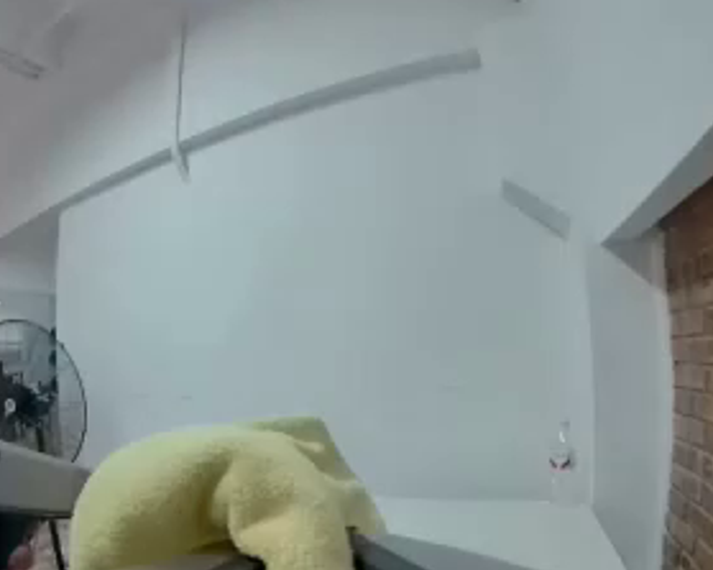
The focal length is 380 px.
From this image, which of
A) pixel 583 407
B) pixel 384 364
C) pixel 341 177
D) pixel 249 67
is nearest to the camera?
pixel 583 407

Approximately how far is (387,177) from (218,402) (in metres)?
1.028

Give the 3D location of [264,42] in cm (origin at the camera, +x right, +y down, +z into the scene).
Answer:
(-36.1, -104.8, 152.8)

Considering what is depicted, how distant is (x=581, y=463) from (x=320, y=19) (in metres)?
1.771

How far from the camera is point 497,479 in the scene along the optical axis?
40.62 inches

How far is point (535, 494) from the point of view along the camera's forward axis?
984 millimetres

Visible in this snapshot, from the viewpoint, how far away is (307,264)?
1348mm

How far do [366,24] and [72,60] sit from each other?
82.99 inches

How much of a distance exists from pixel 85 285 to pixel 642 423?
91.92 inches

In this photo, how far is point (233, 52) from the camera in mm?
1575

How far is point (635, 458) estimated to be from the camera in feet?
2.686

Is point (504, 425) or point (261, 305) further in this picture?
point (261, 305)

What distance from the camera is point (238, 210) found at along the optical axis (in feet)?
4.832

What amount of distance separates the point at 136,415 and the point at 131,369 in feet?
0.703

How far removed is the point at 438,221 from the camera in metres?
1.235

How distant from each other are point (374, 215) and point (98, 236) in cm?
144.7

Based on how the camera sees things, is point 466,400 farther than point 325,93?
No

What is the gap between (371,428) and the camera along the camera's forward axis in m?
1.184

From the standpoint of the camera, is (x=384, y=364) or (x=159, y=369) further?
(x=159, y=369)

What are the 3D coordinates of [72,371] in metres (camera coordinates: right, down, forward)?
(-1.488, 0.422, 1.677)

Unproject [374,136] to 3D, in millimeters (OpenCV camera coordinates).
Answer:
(68, -516, 1344)

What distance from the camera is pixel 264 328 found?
136.2 cm

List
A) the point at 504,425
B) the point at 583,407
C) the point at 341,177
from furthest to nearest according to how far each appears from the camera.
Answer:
the point at 341,177 → the point at 504,425 → the point at 583,407
